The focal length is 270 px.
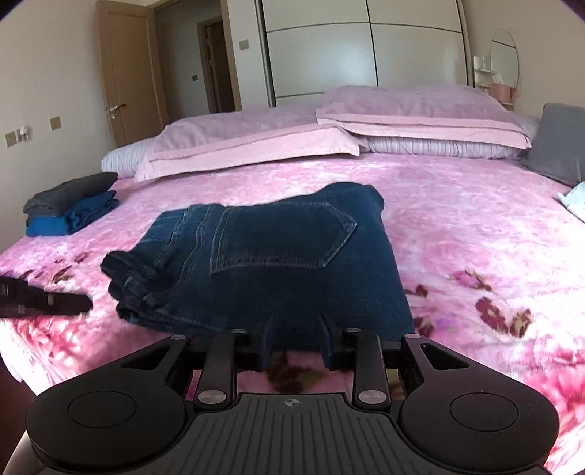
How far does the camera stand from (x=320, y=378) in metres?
0.18

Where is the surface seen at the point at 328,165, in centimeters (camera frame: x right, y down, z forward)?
(9.9, -25.7, 75.2)

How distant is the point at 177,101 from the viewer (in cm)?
304.5

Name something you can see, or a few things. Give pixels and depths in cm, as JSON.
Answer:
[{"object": "white wardrobe", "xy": [366, 48], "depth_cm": 167.2}, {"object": "pink floral blanket", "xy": [457, 219], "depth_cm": 39.5}, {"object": "folded jeans", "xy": [278, 256], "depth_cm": 24.1}]

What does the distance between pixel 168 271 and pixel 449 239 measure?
361mm

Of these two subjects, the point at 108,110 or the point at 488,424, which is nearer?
the point at 488,424

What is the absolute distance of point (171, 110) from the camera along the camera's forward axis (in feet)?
10.18

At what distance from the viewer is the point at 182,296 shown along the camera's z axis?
0.24 meters

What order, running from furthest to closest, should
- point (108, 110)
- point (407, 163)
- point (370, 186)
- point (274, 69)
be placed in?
1. point (274, 69)
2. point (108, 110)
3. point (407, 163)
4. point (370, 186)

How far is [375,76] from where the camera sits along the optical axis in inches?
70.71

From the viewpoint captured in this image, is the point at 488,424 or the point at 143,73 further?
the point at 143,73

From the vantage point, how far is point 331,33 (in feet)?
5.44

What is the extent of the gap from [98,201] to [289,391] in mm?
751

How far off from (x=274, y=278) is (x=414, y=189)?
458mm

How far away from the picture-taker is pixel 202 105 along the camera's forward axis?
304.9 centimetres

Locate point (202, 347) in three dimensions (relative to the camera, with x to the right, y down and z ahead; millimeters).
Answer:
(-32, 32, 87)

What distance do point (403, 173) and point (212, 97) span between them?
10.917ft

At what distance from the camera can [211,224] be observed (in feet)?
0.95
